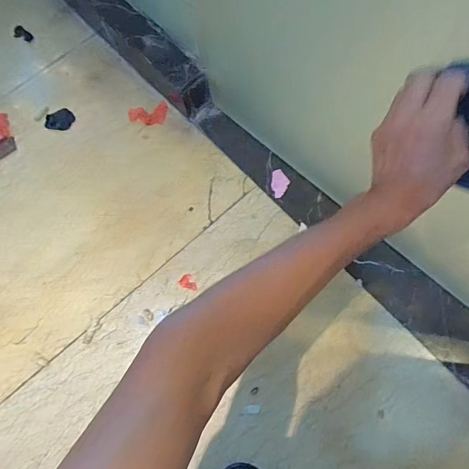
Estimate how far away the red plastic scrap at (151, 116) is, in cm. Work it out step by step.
Opposite edges: (129, 119), (168, 111)
Actual size ≈ 8.8 cm
Apparent size = √((168 − 129)² + (119 − 111)²) = 40 px
Focal length ≈ 350 px
Distance = focal length × actual size / apparent size = 350 × 8.8 / 40 = 77.0 cm
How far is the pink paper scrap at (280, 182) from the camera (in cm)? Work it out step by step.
Opposite edges: (279, 169), (279, 198)
Actual size ≈ 5.9 cm
Apparent size = 198 − 169 = 29 px
Distance = focal length × actual size / apparent size = 350 × 5.9 / 29 = 71.2 cm
